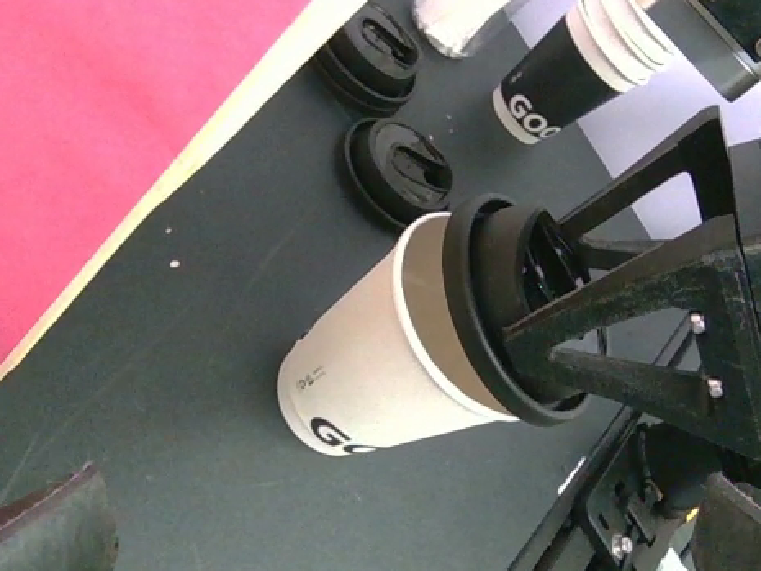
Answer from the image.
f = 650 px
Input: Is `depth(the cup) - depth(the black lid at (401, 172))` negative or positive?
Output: negative
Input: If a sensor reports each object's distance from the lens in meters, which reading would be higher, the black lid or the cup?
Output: the black lid
